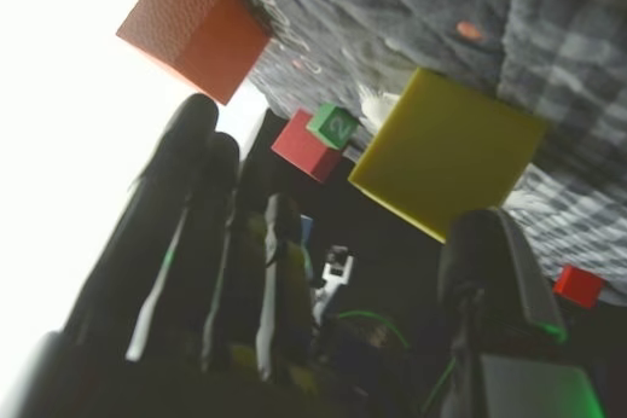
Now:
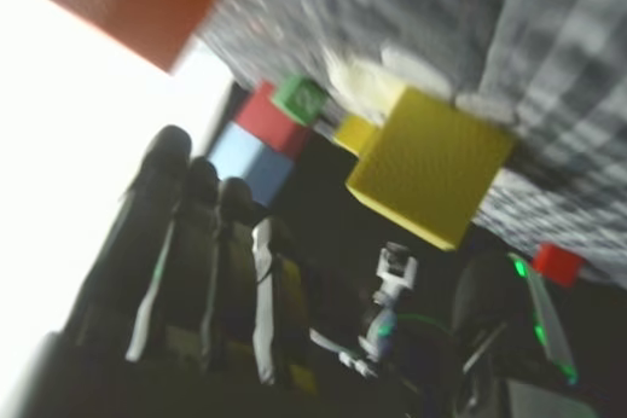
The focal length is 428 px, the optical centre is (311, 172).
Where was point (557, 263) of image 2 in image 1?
[578, 285]
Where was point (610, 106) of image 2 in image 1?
[595, 133]
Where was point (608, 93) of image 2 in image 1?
[591, 123]
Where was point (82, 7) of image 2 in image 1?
[155, 49]
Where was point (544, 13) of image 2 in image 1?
[532, 63]
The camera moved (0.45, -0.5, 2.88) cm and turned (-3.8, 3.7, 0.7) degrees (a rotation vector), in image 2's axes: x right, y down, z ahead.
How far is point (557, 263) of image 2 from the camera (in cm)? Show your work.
Same point in image 1: (578, 285)
Lens distortion: too large to triangulate
Depth by eye ≈ 30.8 cm
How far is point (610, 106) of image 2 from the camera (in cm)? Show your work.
Same point in image 1: (595, 133)
Lens distortion: too large to triangulate
Depth by eye ≈ 10.0 cm
